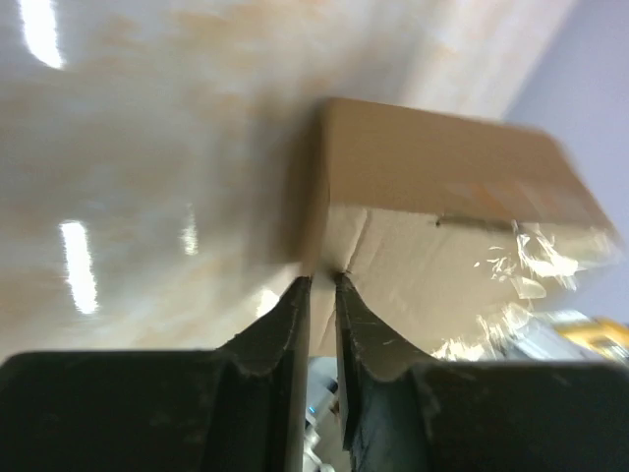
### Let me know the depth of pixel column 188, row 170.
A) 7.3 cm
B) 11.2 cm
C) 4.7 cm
B)

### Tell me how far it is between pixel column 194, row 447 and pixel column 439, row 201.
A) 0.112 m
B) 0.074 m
A)

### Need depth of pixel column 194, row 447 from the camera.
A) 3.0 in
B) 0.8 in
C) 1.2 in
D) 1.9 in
C)

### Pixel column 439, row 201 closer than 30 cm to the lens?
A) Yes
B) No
A)

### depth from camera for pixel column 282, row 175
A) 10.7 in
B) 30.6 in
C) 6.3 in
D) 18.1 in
C)

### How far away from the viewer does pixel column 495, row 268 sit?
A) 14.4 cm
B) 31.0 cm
A)

